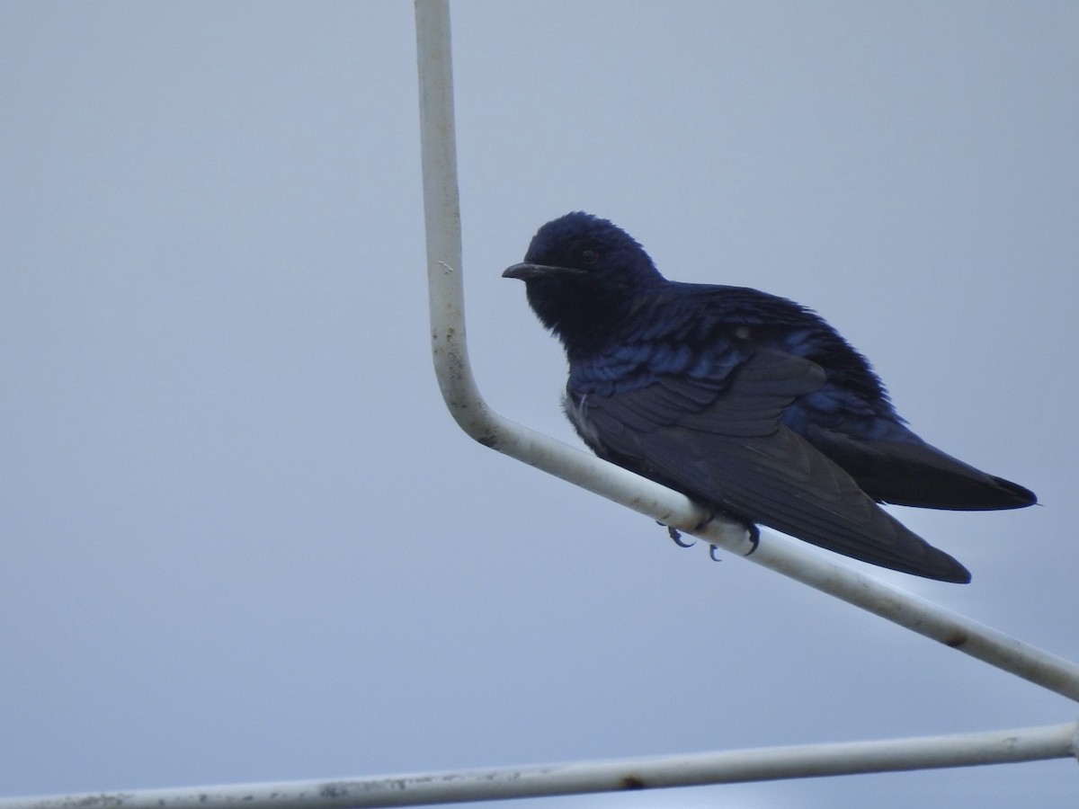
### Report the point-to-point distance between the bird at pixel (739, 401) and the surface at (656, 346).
About 4.5cm apart.

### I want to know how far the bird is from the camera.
The bird sits about 60.0cm away.

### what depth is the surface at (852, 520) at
About 54.1cm.

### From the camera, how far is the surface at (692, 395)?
Approximately 61.1cm.

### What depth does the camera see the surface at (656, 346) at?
It's about 63.3cm away.

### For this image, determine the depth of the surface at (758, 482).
It's about 56.8cm away.

